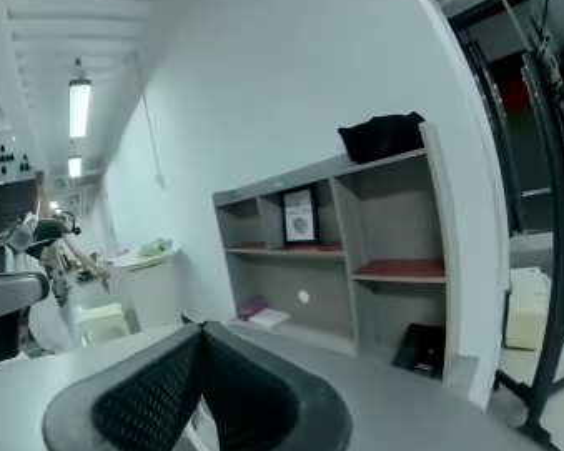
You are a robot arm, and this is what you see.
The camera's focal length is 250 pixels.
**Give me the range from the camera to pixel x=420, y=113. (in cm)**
Looks like 60.8 cm.

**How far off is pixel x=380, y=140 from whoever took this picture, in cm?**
It's about 61.6 cm away.

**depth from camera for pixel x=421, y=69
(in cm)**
Close to 56.8 cm.

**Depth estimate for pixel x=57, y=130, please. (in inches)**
Close to 93.8 in.

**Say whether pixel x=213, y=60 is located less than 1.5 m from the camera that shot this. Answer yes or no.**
yes

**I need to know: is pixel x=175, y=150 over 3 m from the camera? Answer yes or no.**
no

